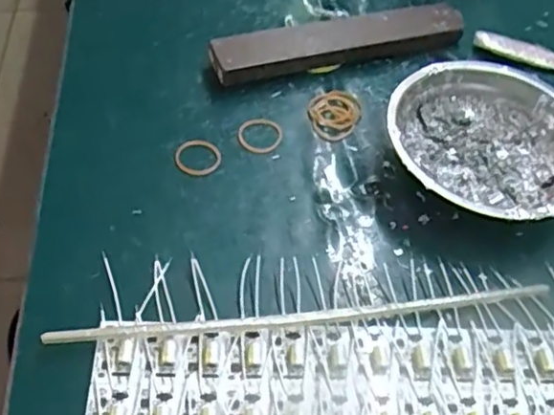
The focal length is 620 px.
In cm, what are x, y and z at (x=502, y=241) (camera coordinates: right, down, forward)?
(14.0, 2.1, 38.8)

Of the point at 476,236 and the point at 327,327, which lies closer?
the point at 327,327

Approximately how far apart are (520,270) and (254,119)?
0.650ft

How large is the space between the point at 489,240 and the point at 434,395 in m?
0.112

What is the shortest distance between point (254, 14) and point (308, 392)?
0.311 m

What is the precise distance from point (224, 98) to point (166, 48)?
7.3cm

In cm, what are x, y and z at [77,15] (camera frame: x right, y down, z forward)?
(-16.4, -15.8, 50.2)

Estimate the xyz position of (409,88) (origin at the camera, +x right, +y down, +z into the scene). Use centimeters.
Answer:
(8.8, -7.9, 41.1)

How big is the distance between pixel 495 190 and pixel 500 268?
0.179 ft

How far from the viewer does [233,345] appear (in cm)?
33.1

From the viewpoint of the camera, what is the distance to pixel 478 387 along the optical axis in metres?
0.329

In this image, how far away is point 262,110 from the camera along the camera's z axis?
0.439m

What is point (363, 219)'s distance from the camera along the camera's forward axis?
0.389 m

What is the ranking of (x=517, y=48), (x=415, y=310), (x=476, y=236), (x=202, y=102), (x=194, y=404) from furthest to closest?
(x=517, y=48) → (x=202, y=102) → (x=476, y=236) → (x=415, y=310) → (x=194, y=404)

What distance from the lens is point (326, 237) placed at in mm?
379

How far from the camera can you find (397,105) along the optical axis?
399mm

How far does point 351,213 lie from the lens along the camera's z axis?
39.1 cm

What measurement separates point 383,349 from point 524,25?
32.6cm

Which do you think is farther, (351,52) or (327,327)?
(351,52)

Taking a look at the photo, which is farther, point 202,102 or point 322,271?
point 202,102

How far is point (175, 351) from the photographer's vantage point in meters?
0.322

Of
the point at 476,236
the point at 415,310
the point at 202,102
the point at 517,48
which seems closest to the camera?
the point at 415,310

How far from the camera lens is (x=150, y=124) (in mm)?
430
